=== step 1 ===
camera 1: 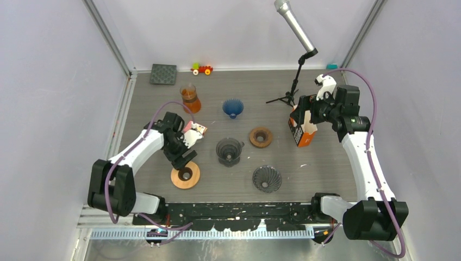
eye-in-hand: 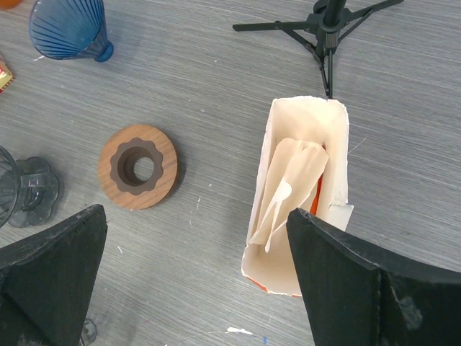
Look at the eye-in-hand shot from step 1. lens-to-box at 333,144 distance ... 23.5 cm
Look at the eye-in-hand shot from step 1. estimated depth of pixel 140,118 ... 38.9 cm
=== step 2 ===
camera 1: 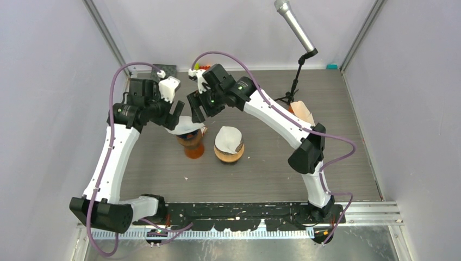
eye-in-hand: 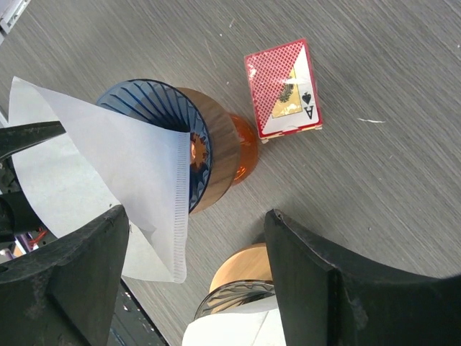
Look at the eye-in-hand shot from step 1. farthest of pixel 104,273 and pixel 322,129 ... Pixel 104,273
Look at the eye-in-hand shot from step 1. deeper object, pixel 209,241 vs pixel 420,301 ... Pixel 209,241
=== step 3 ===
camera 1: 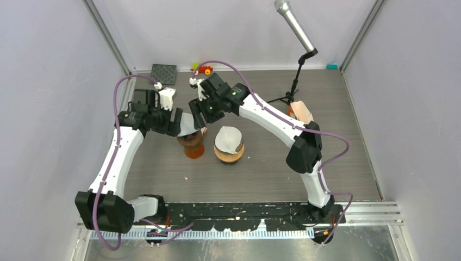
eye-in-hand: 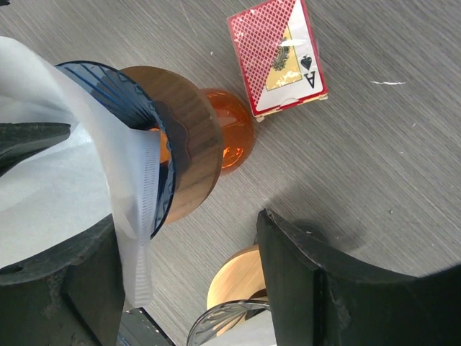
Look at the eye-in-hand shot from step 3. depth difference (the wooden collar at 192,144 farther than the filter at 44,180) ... 3.0 cm
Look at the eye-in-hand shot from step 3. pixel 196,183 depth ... 18.1 cm
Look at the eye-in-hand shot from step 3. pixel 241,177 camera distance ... 32.7 cm
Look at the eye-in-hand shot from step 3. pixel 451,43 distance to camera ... 26.0 cm
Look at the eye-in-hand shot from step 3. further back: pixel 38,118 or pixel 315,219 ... Pixel 315,219
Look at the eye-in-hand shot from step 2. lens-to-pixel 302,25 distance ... 34.2 cm
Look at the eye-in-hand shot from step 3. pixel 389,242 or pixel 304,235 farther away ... Pixel 389,242
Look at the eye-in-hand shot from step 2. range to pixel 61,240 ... 9.5 cm
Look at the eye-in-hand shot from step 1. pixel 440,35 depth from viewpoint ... 35.4 cm
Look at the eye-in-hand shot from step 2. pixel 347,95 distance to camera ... 33.9 cm
